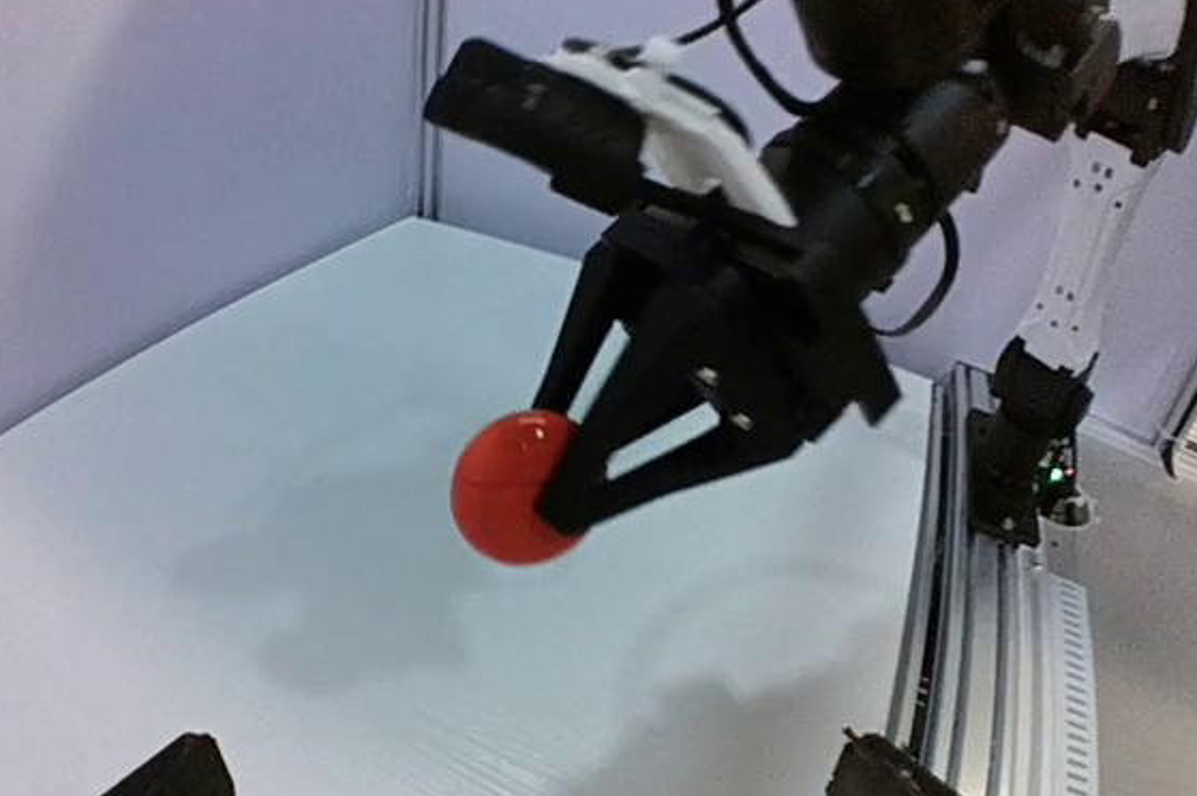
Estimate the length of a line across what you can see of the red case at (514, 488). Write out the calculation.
Real size ≈ 4.5 cm
Edges: (510, 414), (519, 566)
Size in pixels = √((519 − 510)² + (566 − 414)²) = 152 px
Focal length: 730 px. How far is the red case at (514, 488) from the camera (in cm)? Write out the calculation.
Distance = focal length × real size ÷ size in pixels = 730 × 4.5 ÷ 152 = 21.6 cm
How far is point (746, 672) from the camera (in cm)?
40.6
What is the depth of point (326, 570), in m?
0.450
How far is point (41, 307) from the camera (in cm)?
53.2
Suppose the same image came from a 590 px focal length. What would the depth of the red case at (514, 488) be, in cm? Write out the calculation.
Distance = focal length × real size ÷ size in pixels = 590 × 4.5 ÷ 152 = 17.5 cm
